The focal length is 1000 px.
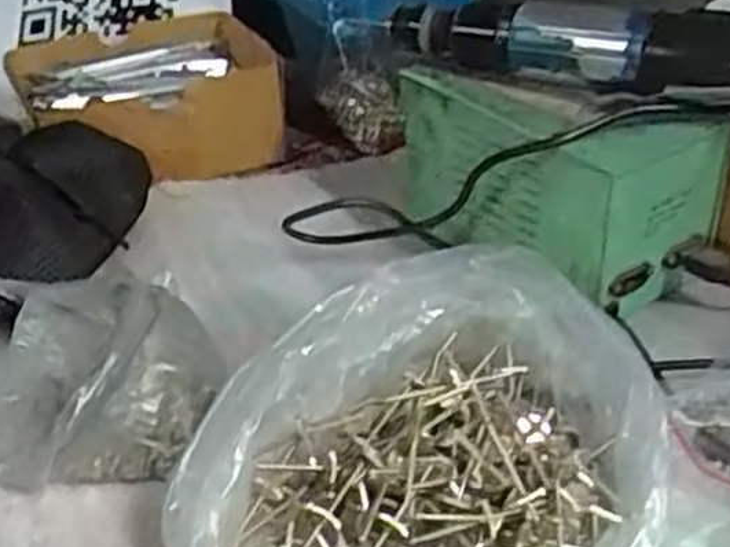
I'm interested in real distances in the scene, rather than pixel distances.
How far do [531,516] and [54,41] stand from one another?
1.727 ft

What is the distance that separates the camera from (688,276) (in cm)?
53.6

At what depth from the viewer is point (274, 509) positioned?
1.325 ft

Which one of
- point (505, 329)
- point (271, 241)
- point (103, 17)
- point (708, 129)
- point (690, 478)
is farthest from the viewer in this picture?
point (103, 17)

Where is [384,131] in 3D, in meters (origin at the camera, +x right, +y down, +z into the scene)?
(0.013, -0.098, 0.693)

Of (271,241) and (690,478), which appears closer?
(690,478)

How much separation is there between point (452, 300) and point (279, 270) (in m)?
0.155

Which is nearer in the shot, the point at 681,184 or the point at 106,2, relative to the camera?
the point at 681,184

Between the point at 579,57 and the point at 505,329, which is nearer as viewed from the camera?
the point at 505,329

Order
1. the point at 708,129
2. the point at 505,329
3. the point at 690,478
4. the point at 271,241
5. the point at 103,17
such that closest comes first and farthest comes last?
the point at 690,478 → the point at 505,329 → the point at 708,129 → the point at 271,241 → the point at 103,17

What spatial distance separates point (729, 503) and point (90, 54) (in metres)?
0.523

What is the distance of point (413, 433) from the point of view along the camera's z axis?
41.1 centimetres

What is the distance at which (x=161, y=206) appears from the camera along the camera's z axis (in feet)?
1.969

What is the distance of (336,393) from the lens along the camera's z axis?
0.433 m

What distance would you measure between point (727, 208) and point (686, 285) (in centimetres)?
4.6

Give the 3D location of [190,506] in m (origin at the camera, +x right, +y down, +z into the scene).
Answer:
(-0.067, 0.090, 0.384)

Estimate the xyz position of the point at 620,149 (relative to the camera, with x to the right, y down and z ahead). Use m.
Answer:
(0.122, -0.059, 0.480)

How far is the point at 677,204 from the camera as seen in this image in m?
0.504

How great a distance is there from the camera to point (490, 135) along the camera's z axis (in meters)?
0.527

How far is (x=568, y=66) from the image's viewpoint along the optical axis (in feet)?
1.708

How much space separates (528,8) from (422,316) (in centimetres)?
18.8

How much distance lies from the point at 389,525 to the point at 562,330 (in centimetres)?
12.4

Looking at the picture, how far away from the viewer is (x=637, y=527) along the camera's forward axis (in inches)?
14.16
